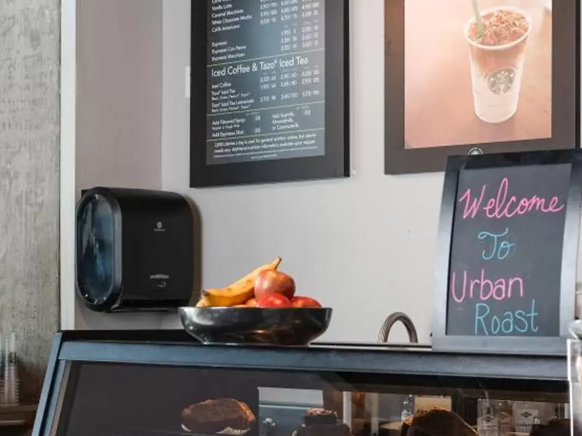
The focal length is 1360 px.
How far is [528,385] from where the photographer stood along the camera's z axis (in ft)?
6.63

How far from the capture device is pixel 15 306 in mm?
5696

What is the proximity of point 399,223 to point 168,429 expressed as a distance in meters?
2.56

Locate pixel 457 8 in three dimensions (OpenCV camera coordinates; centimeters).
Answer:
(58, -73, 481)

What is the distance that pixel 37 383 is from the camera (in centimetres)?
556

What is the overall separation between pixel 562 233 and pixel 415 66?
273 centimetres

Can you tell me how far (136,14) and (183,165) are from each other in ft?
2.12

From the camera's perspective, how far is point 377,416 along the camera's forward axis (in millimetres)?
2207

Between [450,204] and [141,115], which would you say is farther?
[141,115]

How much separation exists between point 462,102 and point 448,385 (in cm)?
277

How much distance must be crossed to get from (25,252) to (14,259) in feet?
0.26

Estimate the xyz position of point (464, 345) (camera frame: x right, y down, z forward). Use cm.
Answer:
(28, 21, 221)

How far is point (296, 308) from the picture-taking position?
2344mm

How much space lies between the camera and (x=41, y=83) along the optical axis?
221 inches

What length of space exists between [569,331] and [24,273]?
13.0 feet

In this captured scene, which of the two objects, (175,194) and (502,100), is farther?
(175,194)

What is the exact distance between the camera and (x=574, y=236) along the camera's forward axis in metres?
2.21

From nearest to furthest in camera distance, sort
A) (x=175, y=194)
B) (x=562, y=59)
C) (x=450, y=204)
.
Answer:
1. (x=450, y=204)
2. (x=562, y=59)
3. (x=175, y=194)

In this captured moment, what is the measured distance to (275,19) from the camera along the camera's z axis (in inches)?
210

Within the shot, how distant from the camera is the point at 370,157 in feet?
16.6

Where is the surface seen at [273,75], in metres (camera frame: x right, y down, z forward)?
(-0.07, -0.55, 5.34)

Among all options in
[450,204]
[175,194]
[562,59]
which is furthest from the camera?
[175,194]

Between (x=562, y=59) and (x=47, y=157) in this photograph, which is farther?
(x=47, y=157)
